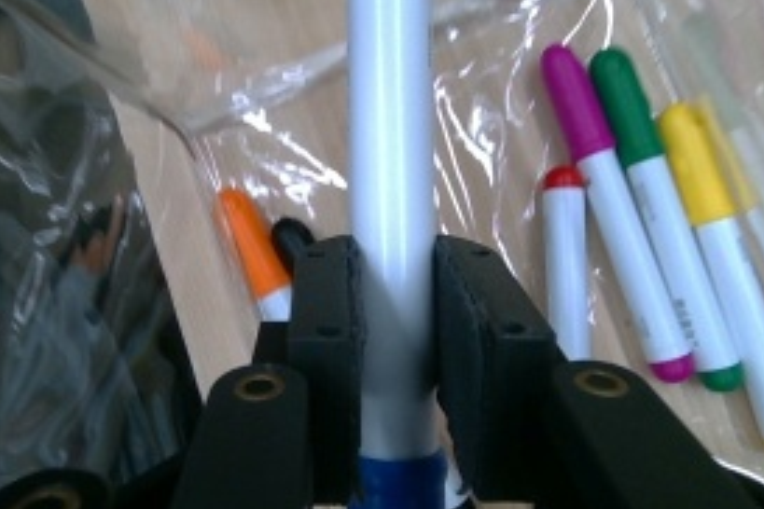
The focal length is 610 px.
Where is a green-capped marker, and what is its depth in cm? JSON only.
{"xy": [611, 68], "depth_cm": 23.0}
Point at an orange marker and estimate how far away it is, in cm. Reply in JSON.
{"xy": [270, 278], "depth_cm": 23.7}
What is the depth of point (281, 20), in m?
0.262
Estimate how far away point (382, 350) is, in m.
0.106
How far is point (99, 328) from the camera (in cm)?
28.1
